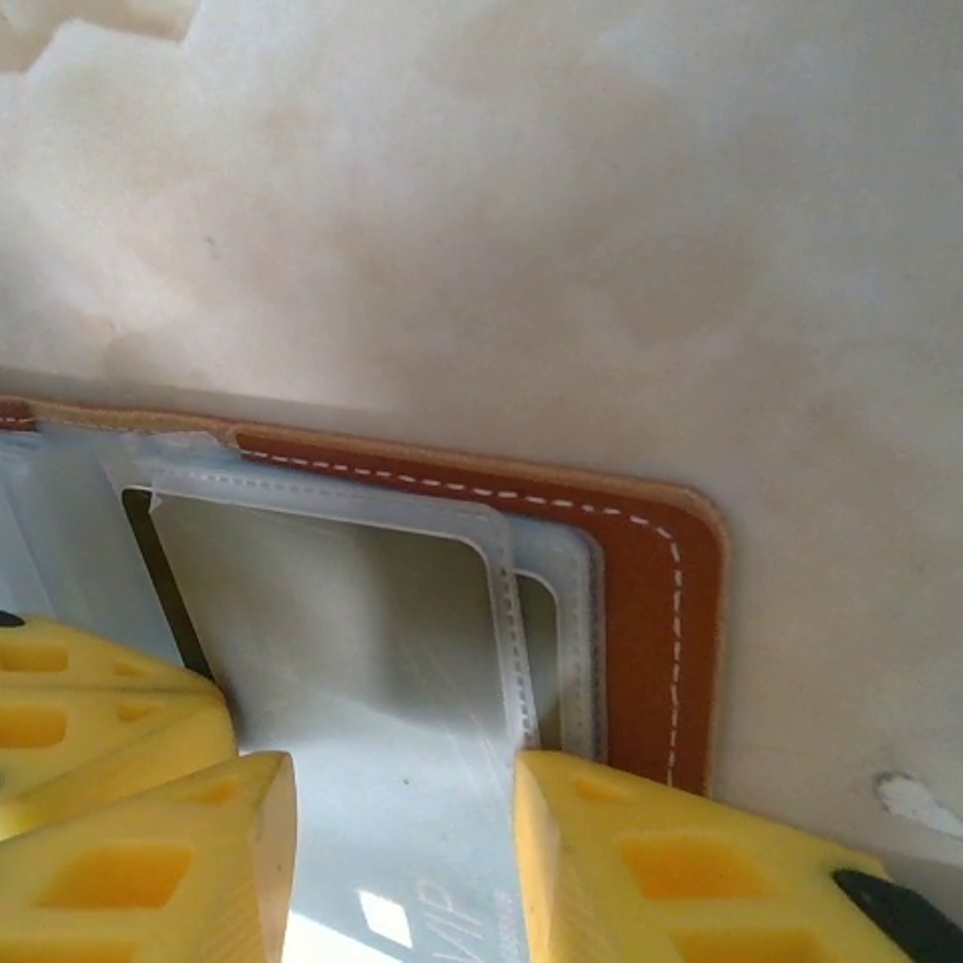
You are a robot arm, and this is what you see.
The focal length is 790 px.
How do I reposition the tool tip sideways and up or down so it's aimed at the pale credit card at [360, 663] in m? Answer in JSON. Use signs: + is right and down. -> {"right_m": -0.006, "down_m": -0.011}
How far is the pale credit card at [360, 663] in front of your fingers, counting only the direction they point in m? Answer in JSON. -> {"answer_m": 0.010}
